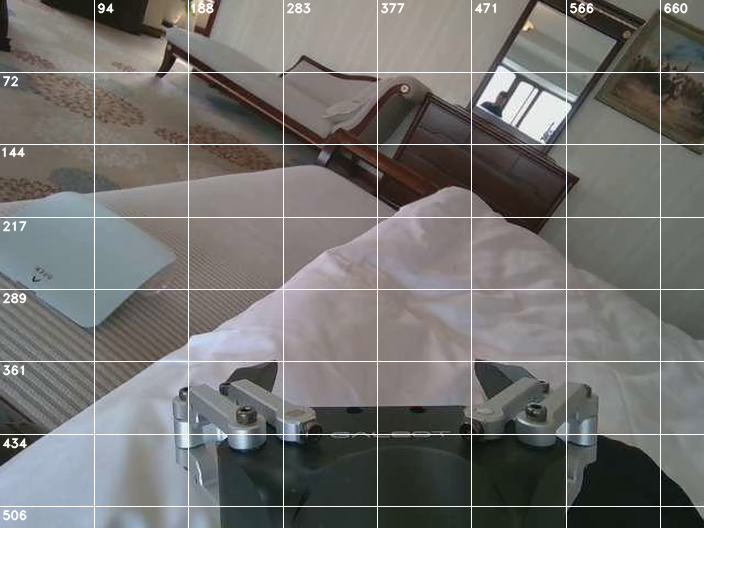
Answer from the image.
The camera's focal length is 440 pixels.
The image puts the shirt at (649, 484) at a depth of 0.5 metres.
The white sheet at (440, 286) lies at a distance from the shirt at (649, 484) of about 0.4 metres.
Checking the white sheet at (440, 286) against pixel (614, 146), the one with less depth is the white sheet at (440, 286).
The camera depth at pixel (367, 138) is 3.1 metres.
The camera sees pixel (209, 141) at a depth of 2.6 metres.
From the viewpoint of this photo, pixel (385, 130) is 3.2 metres away.
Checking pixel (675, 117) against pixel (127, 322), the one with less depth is pixel (127, 322).
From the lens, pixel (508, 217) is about 3.0 metres away.
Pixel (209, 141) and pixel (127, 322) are 2.3 metres apart.
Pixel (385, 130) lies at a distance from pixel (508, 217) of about 1.1 metres.
